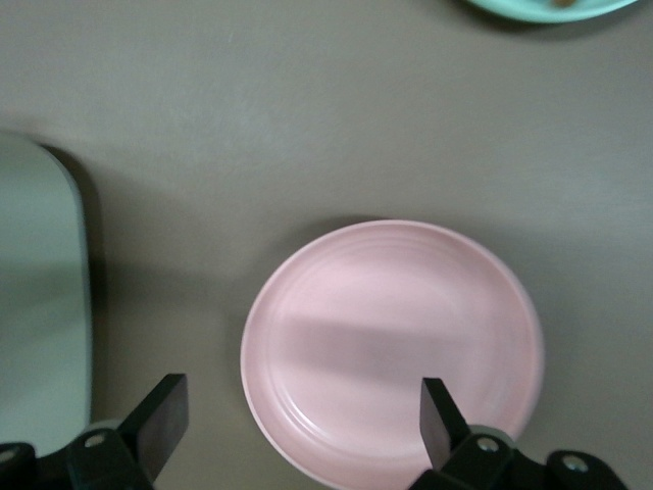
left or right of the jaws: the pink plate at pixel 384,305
For the pink plate at pixel 384,305, it's right.
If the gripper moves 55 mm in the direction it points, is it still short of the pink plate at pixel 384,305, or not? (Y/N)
Y
